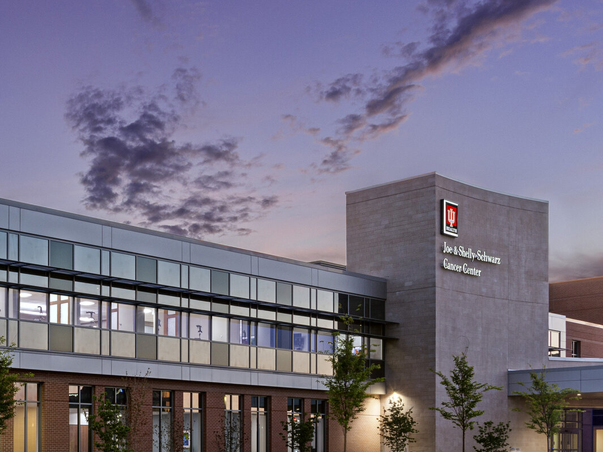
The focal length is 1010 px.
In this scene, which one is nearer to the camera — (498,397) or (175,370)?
(175,370)

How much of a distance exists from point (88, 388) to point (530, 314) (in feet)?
100.0

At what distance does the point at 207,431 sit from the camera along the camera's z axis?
4350 centimetres

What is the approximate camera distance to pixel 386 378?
177 ft

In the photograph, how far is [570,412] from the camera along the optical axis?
72.9 m

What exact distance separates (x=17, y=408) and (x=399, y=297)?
80.0ft

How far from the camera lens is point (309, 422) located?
45.9m

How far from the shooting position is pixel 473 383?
5221cm

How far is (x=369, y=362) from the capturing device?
170 ft

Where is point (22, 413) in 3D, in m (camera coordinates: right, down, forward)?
(-10.18, 6.89, 35.78)

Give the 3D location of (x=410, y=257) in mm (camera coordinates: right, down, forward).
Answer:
(5587, 1682, 54272)

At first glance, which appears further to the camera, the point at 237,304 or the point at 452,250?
the point at 452,250

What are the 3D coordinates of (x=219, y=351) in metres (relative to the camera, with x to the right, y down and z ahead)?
(-3.65, 5.59, 44.54)

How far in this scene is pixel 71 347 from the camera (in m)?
37.6

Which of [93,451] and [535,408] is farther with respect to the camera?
[535,408]

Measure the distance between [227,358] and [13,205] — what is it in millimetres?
13261

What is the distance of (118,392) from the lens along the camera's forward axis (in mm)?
39630

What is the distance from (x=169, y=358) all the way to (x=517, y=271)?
25.2 meters

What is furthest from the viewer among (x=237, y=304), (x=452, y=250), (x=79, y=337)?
(x=452, y=250)

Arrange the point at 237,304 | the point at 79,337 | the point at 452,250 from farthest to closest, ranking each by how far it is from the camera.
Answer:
the point at 452,250 → the point at 237,304 → the point at 79,337

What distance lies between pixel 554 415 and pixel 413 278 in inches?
390

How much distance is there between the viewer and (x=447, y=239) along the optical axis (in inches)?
2140

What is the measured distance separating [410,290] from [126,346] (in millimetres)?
18847
